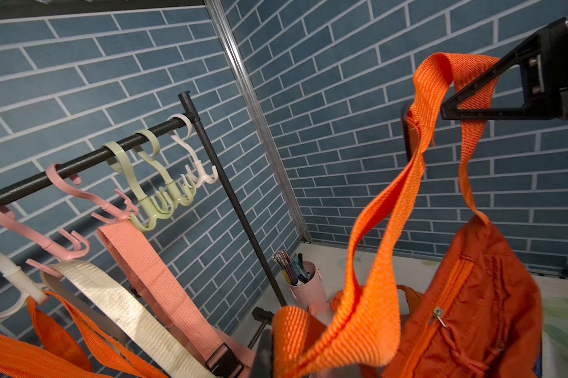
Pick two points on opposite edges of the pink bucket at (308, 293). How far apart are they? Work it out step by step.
Real span ≈ 9.4 cm
Edges: (289, 290), (322, 279)
Apparent span = √((322 − 289)² + (290 − 279)²) = 35 px
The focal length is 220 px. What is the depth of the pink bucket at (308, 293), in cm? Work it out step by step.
Distance = focal length × real span ÷ apparent span = 220 × 9.4 ÷ 35 = 59.1 cm
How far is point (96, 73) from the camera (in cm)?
48.5
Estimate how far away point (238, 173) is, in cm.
76.3
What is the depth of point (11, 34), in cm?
40.1
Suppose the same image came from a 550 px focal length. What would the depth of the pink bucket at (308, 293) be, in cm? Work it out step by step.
Distance = focal length × real span ÷ apparent span = 550 × 9.4 ÷ 35 = 147.7 cm
